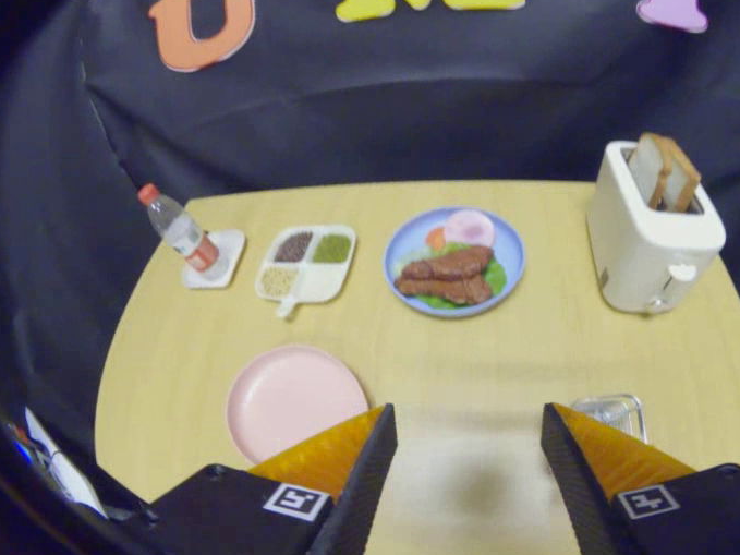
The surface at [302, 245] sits sixty-one centimetres from the camera.
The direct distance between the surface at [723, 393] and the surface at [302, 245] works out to seventy-two centimetres.
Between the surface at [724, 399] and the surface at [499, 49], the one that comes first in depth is the surface at [724, 399].
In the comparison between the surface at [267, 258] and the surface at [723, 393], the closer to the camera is the surface at [723, 393].
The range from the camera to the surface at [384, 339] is forty-eight centimetres.
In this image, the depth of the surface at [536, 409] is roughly thirty-six centimetres.
